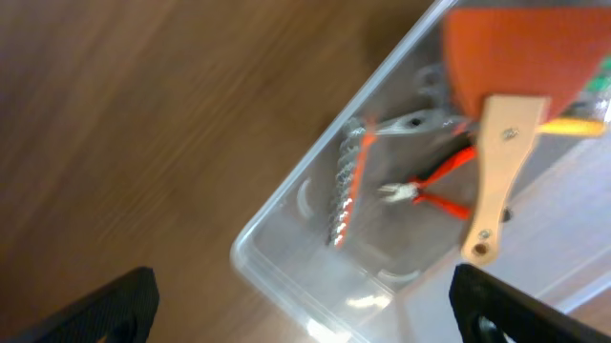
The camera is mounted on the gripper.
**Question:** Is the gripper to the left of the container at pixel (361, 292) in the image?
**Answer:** yes

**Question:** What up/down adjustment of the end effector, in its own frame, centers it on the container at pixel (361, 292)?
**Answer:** down: 7.2 inches

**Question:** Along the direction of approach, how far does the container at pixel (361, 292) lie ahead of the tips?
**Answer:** 6.5 inches

